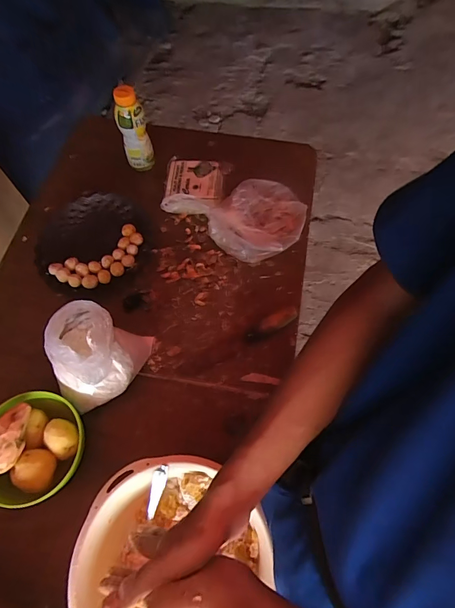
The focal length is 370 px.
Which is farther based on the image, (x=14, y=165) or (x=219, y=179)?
(x=14, y=165)

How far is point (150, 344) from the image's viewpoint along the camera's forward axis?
67.7 centimetres

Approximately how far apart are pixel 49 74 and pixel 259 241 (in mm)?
1336

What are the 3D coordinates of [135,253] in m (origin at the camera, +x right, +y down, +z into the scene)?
(-0.182, -0.099, 0.733)

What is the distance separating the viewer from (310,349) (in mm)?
344

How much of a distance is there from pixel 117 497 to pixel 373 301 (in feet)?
1.328

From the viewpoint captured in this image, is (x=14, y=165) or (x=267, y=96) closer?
(x=14, y=165)

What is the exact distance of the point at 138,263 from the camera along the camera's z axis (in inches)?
28.74

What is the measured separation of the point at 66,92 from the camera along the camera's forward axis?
158.6cm

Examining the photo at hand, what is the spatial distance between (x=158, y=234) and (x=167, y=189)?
11.4 centimetres

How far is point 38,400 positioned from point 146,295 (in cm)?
24.9

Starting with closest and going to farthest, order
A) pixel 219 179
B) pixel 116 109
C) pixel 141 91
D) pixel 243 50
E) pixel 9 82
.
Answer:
1. pixel 116 109
2. pixel 219 179
3. pixel 9 82
4. pixel 141 91
5. pixel 243 50

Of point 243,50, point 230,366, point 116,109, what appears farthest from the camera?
point 243,50

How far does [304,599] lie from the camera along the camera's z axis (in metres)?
0.343

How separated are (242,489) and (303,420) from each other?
0.271 ft

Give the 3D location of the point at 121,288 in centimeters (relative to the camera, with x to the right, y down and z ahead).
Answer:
(-20.6, -3.1, 72.5)

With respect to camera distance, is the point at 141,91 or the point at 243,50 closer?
the point at 141,91

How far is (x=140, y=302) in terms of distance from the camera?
2.362 feet

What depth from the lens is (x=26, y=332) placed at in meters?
0.693

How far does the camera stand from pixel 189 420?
2.095 ft

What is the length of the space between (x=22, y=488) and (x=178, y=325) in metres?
0.341

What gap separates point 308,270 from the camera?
1621 millimetres

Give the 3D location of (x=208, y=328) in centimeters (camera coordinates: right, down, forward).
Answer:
(-3.5, 4.5, 69.5)
